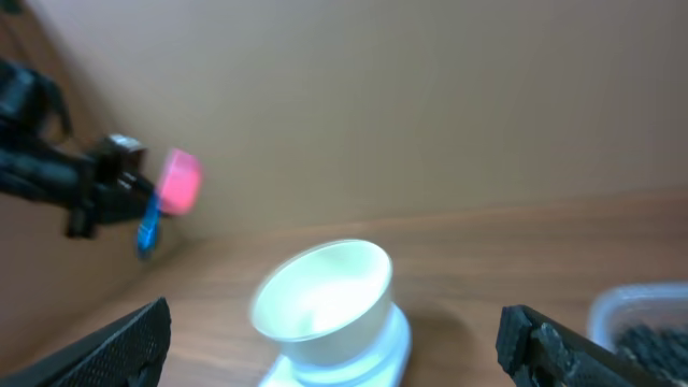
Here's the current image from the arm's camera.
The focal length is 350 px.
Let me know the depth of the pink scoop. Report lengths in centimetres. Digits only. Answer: 39.8
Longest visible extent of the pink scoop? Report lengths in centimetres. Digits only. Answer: 7.1
